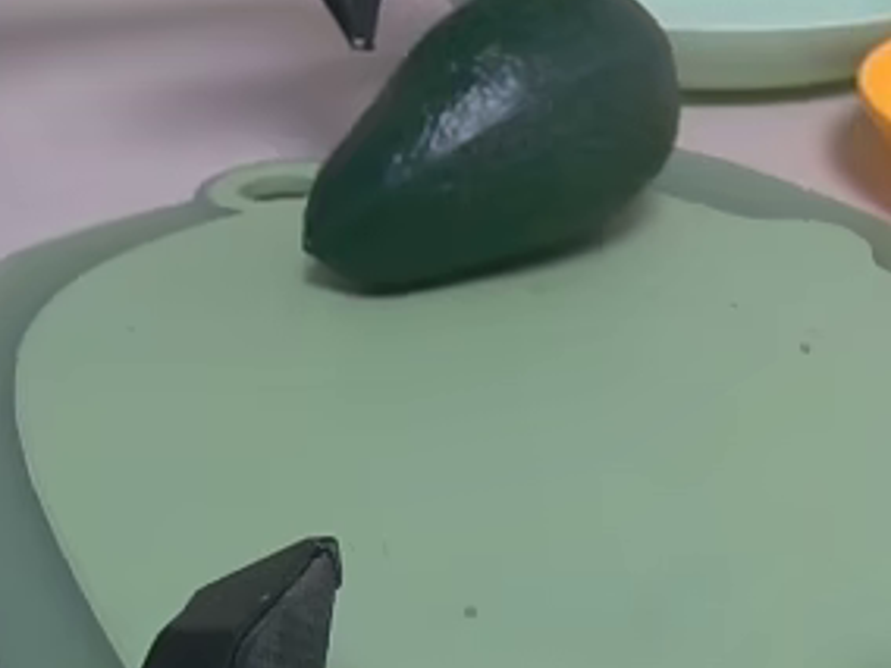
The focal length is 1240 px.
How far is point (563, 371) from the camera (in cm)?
24.9
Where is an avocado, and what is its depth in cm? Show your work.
Pixel: (522, 123)
Opposite edges: (358, 288), (639, 6)
Size in pixels = sqrt((639 - 358)**2 + (288 - 6)**2) = 398 px
Real size ~ 9.0 cm
Depth = focal length * real size / size in pixels = 1240 * 9.0 / 398 = 28.0 cm
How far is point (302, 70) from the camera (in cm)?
42.6
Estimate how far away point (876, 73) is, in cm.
35.0
